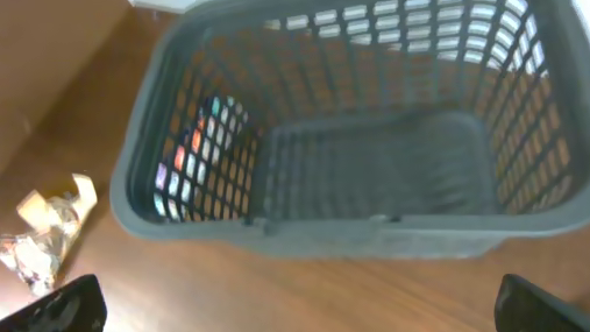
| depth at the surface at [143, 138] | 40.7 cm. |
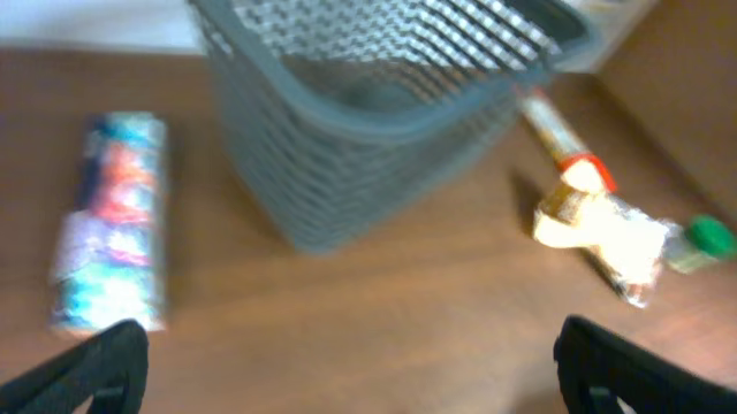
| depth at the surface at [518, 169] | 70.4 cm. |
